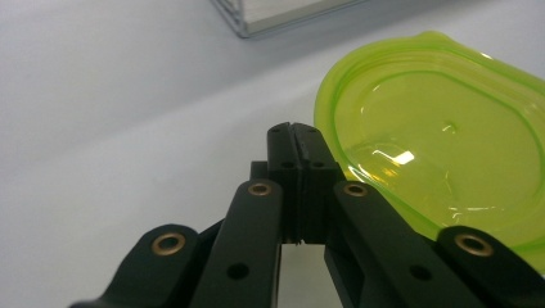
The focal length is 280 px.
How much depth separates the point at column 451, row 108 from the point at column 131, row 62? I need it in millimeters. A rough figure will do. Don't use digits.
Thirty-five millimetres.
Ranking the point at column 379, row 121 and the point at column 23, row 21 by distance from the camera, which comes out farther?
The point at column 23, row 21.
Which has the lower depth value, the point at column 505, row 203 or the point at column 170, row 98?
The point at column 505, row 203.
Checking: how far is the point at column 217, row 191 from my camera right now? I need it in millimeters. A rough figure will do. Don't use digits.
One hundred sixty millimetres.
